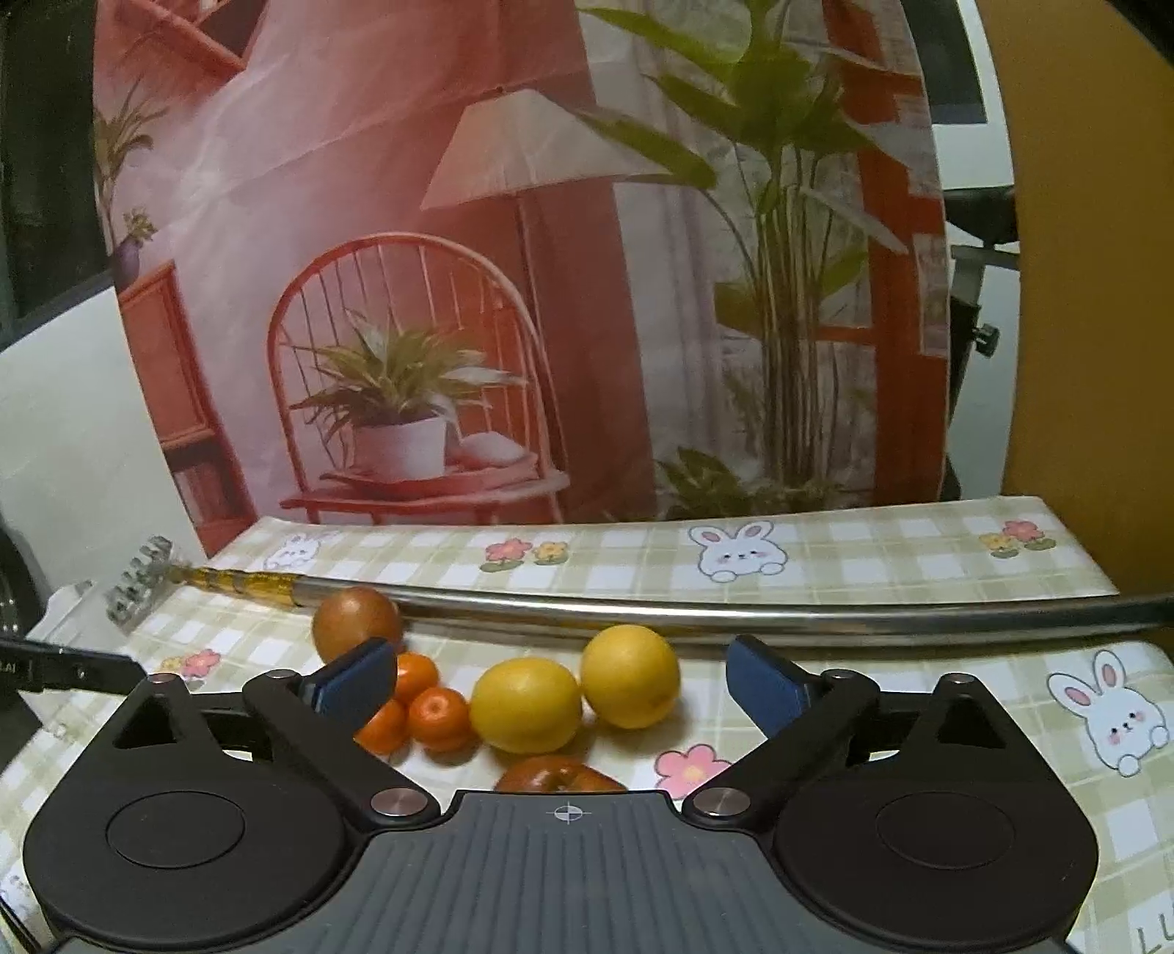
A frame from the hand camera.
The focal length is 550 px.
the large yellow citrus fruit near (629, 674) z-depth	0.268 m
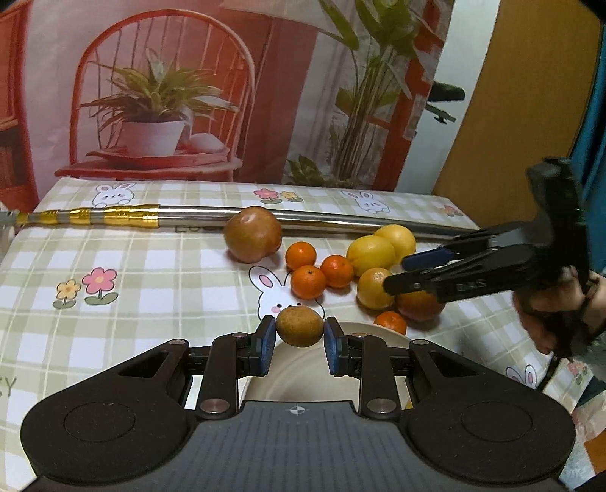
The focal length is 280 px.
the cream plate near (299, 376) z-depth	0.224 m
